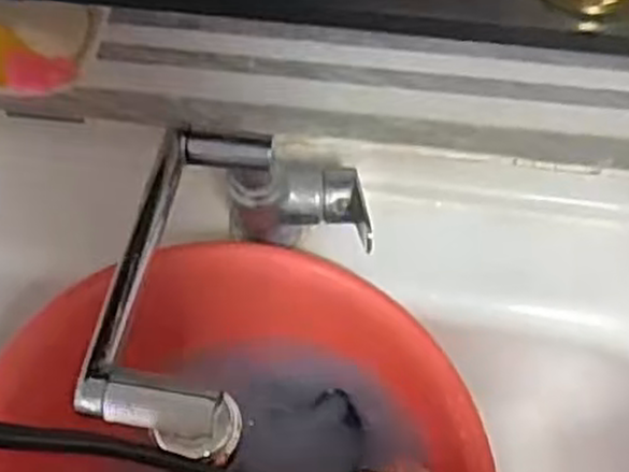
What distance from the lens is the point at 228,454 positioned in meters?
0.443

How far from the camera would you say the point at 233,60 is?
588mm

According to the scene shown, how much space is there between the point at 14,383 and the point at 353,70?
0.309 m

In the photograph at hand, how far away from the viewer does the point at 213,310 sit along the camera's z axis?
616mm

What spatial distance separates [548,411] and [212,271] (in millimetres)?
295

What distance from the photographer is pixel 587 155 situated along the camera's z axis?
2.045ft

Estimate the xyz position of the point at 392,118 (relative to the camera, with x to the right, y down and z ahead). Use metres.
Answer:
(0.059, -0.086, 0.618)

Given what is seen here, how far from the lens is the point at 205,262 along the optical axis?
609mm

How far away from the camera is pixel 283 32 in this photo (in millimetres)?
569

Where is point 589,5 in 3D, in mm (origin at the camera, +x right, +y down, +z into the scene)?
(132, -109, 396)

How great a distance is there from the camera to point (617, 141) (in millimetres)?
608

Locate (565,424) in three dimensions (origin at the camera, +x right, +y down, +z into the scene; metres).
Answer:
(0.202, 0.152, 0.658)

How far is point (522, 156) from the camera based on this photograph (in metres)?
0.631

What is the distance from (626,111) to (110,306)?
0.378 meters

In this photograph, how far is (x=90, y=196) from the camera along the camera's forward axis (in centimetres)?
79.1
